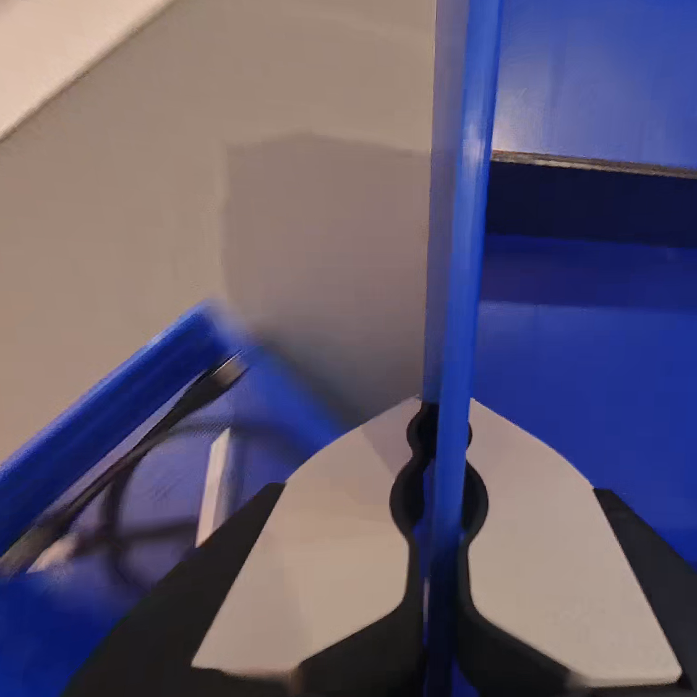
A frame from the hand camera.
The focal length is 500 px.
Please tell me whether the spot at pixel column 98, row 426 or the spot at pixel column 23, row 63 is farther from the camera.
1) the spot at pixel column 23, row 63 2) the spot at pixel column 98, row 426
1
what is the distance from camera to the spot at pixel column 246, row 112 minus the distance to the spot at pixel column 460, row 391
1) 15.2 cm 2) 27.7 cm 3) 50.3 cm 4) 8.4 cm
2
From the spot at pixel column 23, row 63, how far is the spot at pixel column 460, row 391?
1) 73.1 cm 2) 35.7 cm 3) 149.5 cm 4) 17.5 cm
2
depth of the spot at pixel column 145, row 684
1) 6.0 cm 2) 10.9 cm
1
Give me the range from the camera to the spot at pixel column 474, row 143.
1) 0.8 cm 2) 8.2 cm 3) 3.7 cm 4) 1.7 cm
2
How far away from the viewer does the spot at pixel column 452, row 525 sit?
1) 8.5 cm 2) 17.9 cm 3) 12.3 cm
1
